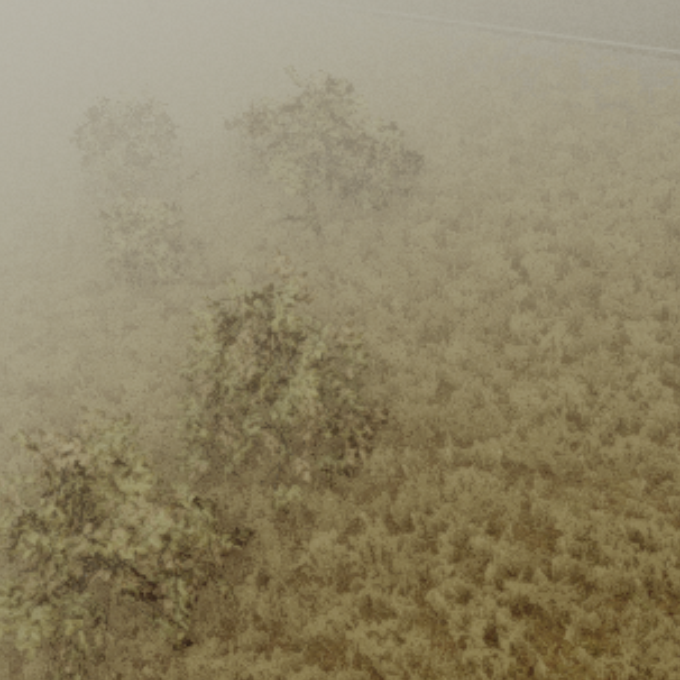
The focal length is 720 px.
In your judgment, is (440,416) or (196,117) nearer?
(440,416)

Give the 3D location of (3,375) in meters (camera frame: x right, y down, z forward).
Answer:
(-7.22, 0.71, 14.89)

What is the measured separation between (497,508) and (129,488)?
4802 mm

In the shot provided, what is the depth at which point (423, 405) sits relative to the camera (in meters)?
11.3

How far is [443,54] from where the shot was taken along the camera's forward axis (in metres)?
23.7

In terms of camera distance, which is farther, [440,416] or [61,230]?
[61,230]

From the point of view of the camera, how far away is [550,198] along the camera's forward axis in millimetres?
15521

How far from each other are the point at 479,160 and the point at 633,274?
542 cm

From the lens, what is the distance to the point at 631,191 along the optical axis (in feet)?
49.5

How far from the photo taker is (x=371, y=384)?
12.5 meters

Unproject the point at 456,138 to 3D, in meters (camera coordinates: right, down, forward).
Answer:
(2.94, -5.28, 18.31)

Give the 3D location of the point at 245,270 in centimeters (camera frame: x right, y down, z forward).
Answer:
(-216, -165, 1596)

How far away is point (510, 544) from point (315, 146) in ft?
28.6

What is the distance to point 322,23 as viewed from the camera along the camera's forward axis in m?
30.8

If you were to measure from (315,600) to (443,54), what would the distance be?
19335 mm

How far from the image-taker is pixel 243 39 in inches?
1224

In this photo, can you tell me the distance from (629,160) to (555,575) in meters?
9.90

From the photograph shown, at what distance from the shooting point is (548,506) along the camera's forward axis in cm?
1019

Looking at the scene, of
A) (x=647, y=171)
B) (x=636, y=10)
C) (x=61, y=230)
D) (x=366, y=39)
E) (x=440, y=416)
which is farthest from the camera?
(x=366, y=39)

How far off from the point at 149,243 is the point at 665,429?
10473mm

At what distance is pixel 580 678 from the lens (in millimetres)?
8729

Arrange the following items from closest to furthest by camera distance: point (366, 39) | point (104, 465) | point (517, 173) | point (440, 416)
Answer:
point (104, 465)
point (440, 416)
point (517, 173)
point (366, 39)

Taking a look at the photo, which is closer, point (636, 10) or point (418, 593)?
point (418, 593)
